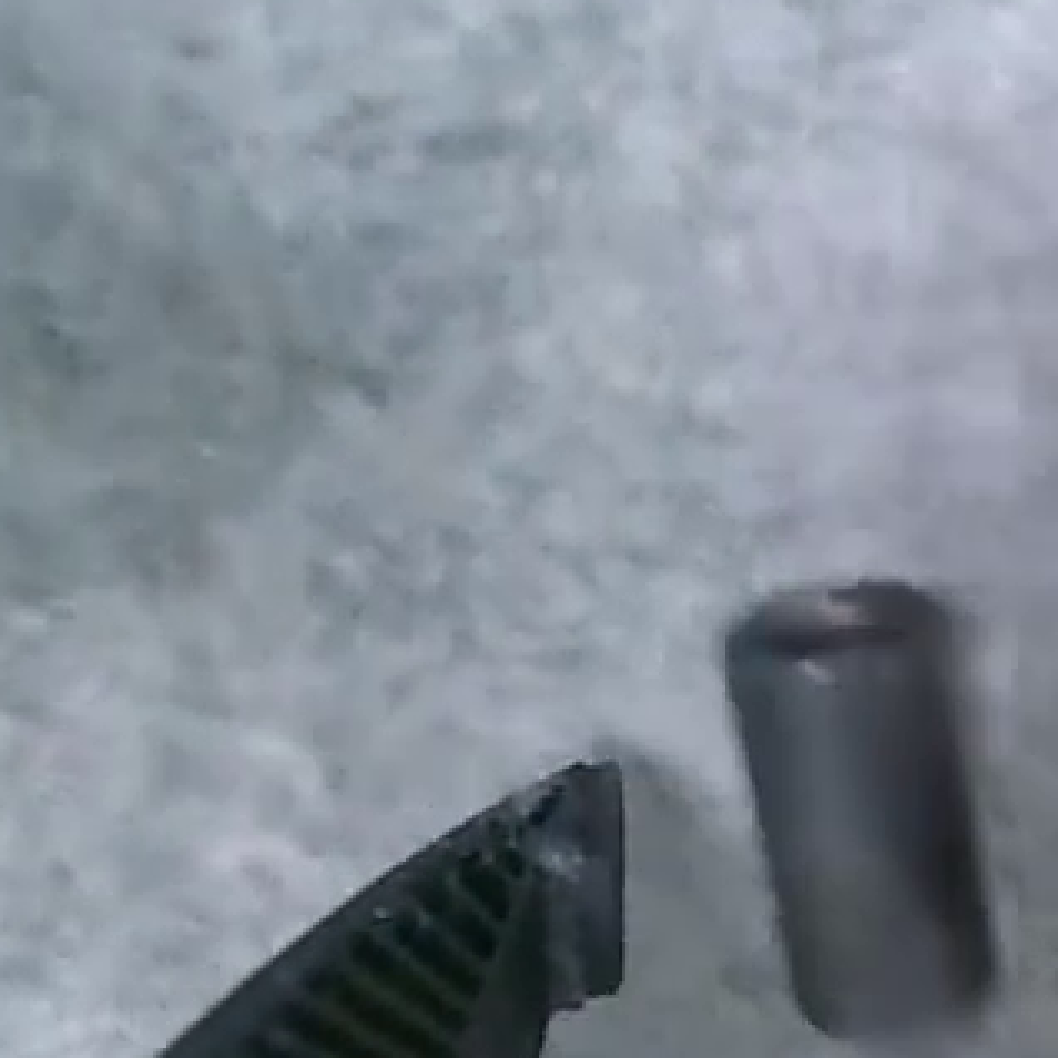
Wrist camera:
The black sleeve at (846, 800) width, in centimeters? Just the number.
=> 1.9
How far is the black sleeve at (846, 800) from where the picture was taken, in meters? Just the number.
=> 0.122
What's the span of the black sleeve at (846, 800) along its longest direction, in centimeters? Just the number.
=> 3.8
